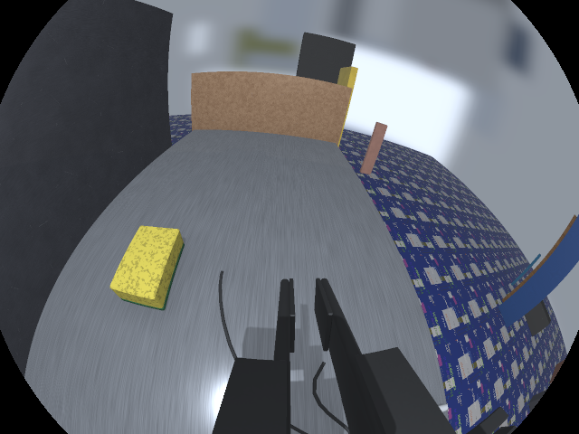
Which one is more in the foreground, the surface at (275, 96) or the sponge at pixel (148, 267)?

sponge at pixel (148, 267)

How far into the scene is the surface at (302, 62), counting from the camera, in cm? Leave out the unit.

164.5

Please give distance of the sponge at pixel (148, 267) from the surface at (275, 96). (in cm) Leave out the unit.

68.4

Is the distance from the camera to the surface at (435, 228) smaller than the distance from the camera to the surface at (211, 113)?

No.

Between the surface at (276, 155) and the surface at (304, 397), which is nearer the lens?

surface at (304, 397)

